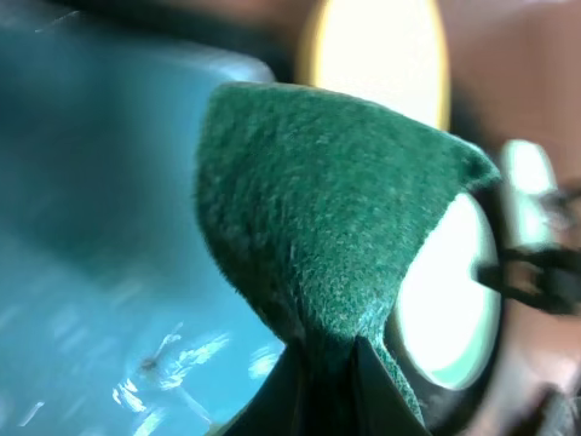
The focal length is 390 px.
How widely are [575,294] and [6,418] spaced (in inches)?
16.44

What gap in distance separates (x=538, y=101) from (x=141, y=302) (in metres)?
0.839

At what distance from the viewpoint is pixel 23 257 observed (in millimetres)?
166

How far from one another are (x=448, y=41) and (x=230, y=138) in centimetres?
48.0

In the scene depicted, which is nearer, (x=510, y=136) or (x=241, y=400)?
(x=241, y=400)

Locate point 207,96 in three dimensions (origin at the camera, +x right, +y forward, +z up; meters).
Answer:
(-0.046, 0.228, 0.069)

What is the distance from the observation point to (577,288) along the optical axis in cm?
34.3

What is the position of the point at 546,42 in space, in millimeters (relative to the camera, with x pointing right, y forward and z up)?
(569, 816, 390)

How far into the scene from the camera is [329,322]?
0.085 m

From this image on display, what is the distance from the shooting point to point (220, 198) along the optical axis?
103 millimetres

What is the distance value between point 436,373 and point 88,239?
0.320 m

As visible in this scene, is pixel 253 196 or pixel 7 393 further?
pixel 7 393

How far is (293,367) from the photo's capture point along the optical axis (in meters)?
0.075

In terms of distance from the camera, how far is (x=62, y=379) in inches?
6.67

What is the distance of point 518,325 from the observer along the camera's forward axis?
1.726 ft

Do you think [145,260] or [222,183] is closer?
[222,183]

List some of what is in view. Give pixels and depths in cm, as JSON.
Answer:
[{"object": "teal dish", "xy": [47, 218], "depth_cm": 17.3}]

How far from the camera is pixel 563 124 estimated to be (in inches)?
31.84
